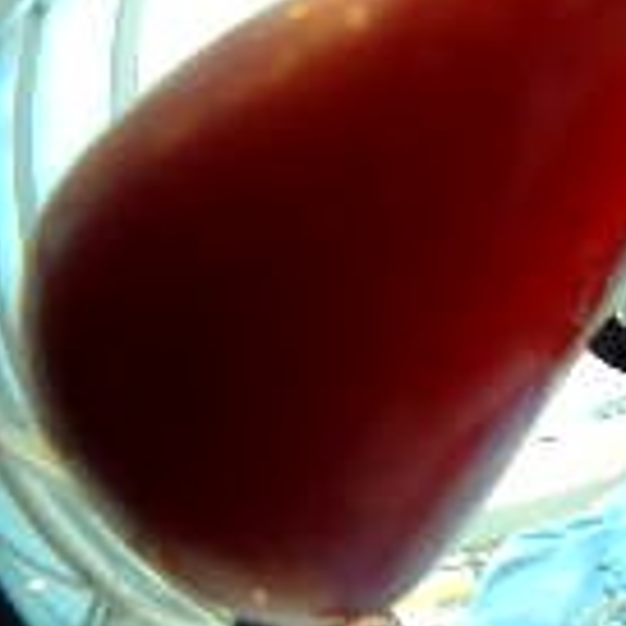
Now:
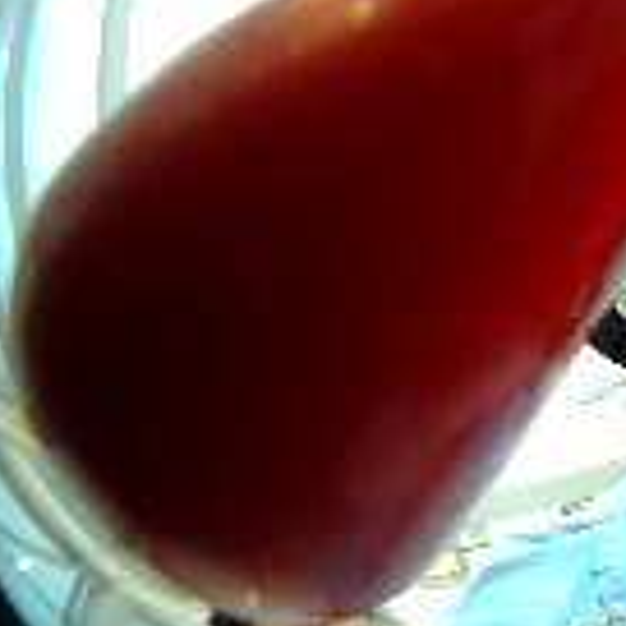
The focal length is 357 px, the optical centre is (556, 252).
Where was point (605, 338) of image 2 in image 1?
[604, 344]
